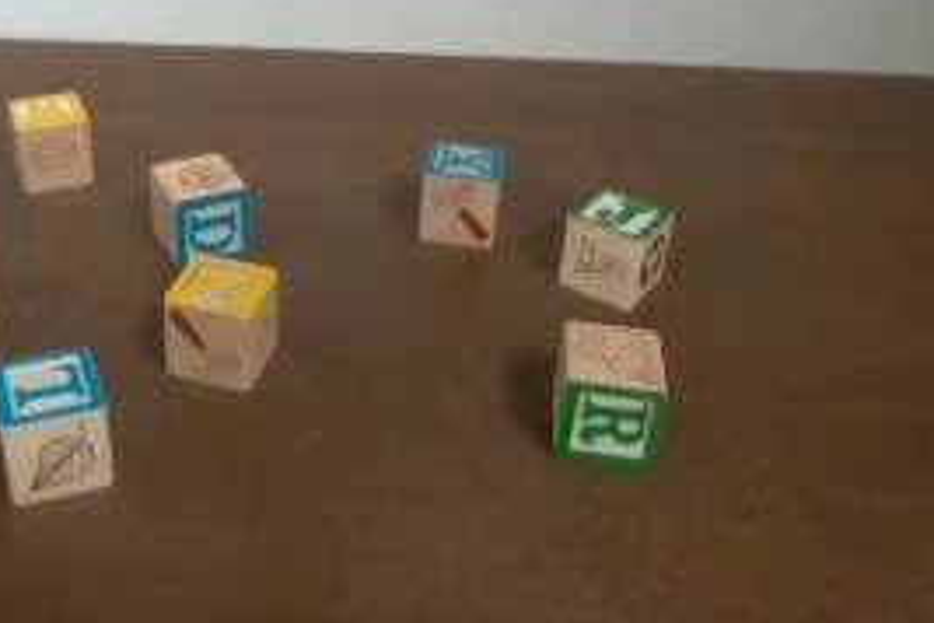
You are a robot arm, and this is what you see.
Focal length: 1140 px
I'm curious how long the cube seen at <47, 386> is. Answer in centimetres.
4.2 cm
Teleop here, how wide is the cube seen at <47, 386> so I can set the jaws? Answer in centimetres.
2.9 cm
For this image, determine the depth of the cube seen at <47, 386>. Answer in centimetres.
32.9 cm
